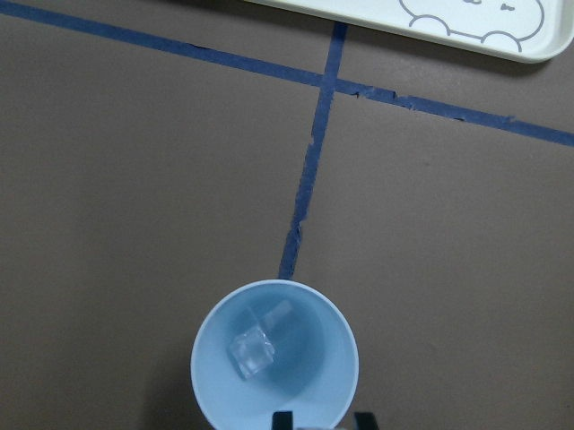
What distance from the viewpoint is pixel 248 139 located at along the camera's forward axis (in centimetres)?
28.8

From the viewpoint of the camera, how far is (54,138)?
0.924ft

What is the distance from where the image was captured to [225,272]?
0.902 ft

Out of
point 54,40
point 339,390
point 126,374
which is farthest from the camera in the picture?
point 54,40

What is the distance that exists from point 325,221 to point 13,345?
0.216m

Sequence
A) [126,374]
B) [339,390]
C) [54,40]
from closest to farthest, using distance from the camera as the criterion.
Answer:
[339,390] → [126,374] → [54,40]

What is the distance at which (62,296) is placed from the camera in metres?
0.268

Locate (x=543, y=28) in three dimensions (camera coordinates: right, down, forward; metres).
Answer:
(0.191, -0.139, 0.308)

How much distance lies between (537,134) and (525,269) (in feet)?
0.319

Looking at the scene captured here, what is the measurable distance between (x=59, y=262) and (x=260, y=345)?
0.142 meters

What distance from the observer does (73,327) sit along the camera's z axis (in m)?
0.266

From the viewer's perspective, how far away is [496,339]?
10.92 inches

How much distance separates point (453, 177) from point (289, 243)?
124 millimetres

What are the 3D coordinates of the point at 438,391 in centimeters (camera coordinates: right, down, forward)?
(9.8, 11.7, 27.1)

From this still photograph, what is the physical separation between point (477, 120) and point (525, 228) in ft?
0.273

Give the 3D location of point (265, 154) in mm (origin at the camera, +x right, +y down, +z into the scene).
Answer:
(-16, -41, 287)

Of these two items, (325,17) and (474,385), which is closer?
(474,385)

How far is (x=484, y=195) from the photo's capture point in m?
0.290

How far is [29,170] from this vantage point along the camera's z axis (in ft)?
0.912

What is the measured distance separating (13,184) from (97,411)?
0.520ft

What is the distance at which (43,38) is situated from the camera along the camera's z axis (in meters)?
0.290

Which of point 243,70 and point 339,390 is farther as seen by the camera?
point 243,70

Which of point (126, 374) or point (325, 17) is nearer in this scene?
point (126, 374)
